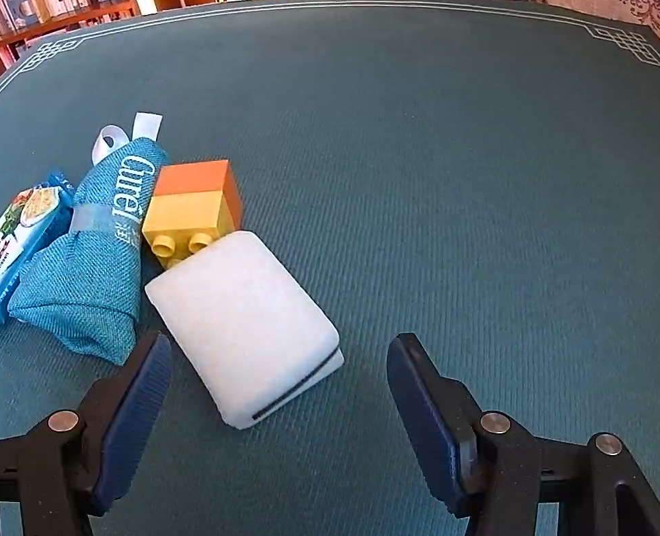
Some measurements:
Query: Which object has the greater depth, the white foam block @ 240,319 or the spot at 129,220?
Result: spot at 129,220
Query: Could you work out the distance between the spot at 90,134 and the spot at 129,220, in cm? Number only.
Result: 15.2
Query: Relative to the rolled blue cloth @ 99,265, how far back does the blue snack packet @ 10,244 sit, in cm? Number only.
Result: 2.8
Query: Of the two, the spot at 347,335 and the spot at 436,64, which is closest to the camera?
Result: spot at 347,335
